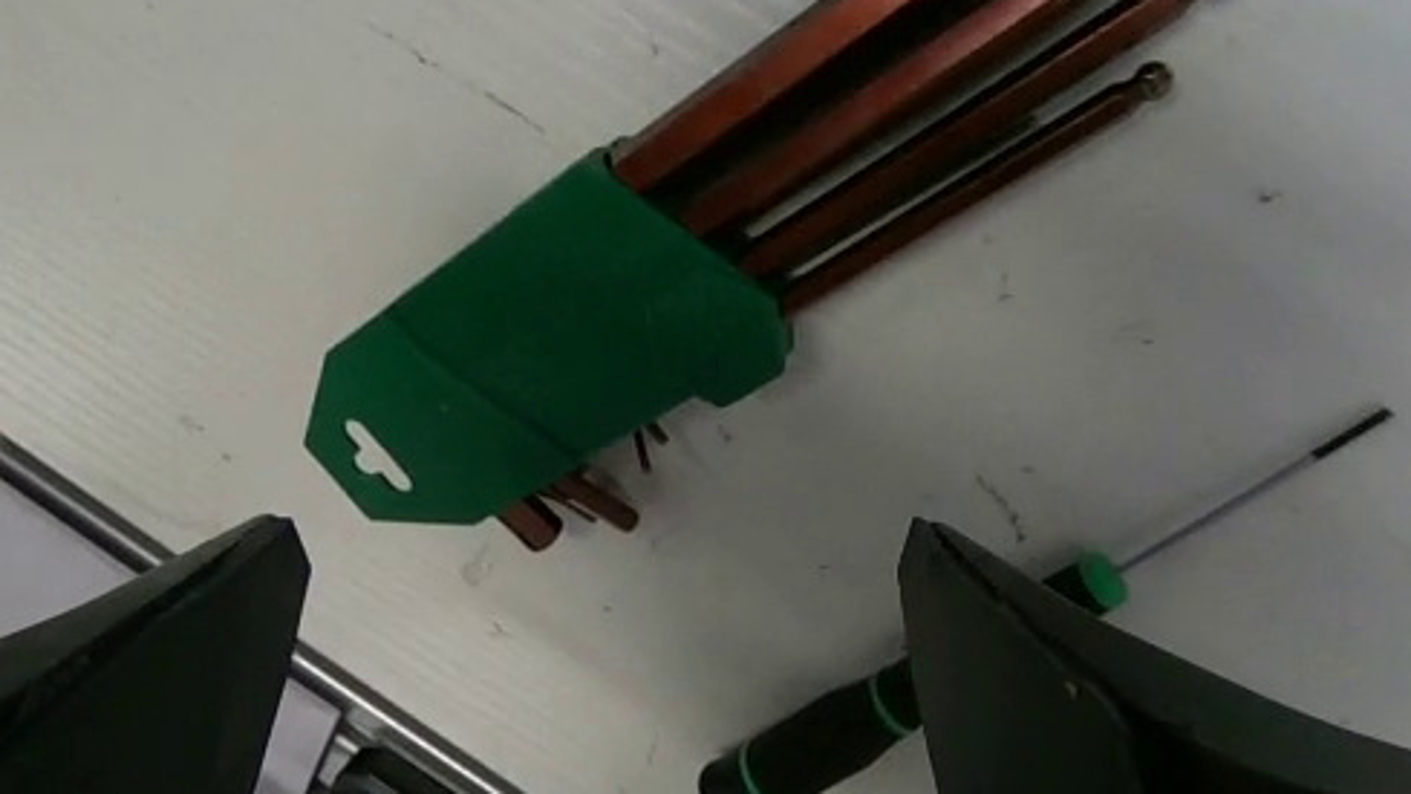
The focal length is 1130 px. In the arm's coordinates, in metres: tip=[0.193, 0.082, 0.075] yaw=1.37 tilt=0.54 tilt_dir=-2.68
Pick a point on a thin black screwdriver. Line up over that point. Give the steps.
Thin black screwdriver: pixel (878, 726)
Going straight down, the gripper lands at: (712, 394)
Gap right in the picture: about 0.033 m
Gap up in the picture: about -0.069 m
Picture right, in the arm's axes = (cos(yaw), sin(yaw)) = (cos(1.37), sin(1.37)) = (0.199, 0.980)
Picture up, in the arm's axes = (-sin(yaw), cos(yaw)) = (-0.980, 0.199)
Move = gap right * picture right + gap up * picture up = 0.033 * (0.199, 0.980) + (-0.069) * (-0.980, 0.199) = (0.074, 0.019) m
New position = tip + move = (0.193, 0.082) + (0.074, 0.019) = (0.267, 0.101) m
Length of the move = sqrt(0.074^2 + 0.019^2) = 0.076 m
Lined up already (within 0.02 m)? 0.076 >= 0.02, so no
